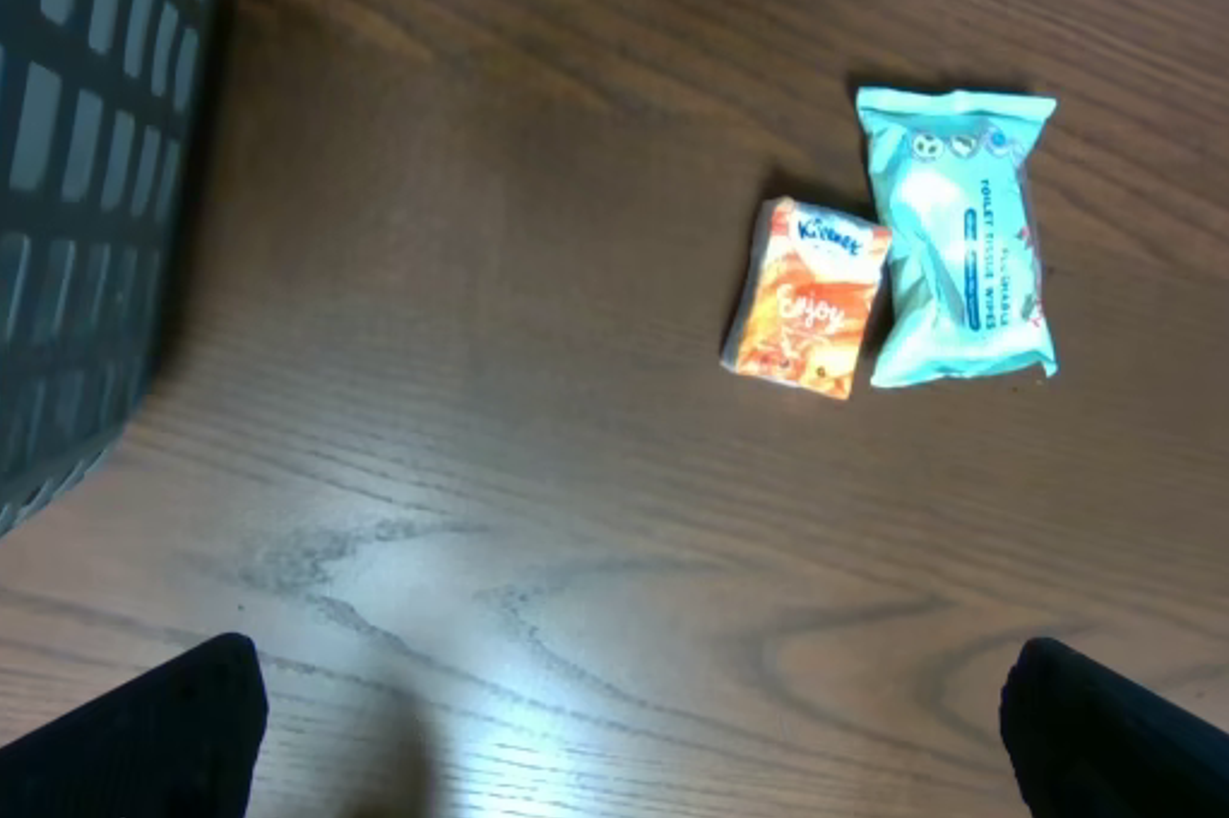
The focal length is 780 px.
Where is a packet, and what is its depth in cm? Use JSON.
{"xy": [951, 140], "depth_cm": 31.4}
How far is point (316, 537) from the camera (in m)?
0.32
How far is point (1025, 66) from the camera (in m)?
0.35
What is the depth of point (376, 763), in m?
0.34
